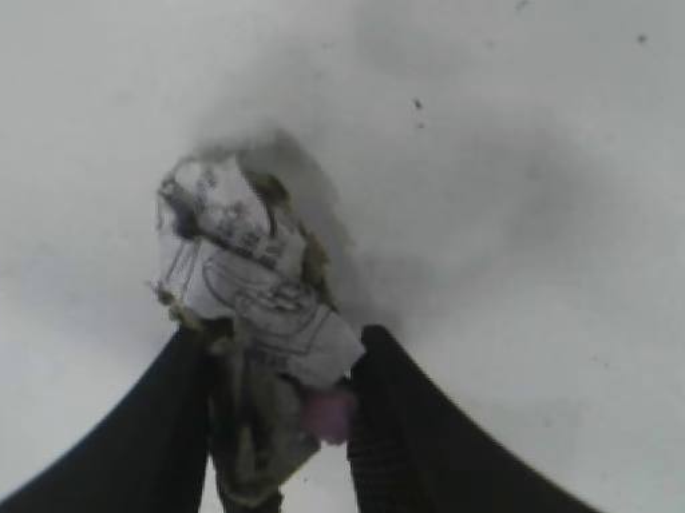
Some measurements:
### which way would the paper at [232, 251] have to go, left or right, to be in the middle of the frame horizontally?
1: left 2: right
2

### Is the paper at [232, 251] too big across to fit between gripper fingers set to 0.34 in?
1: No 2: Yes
2

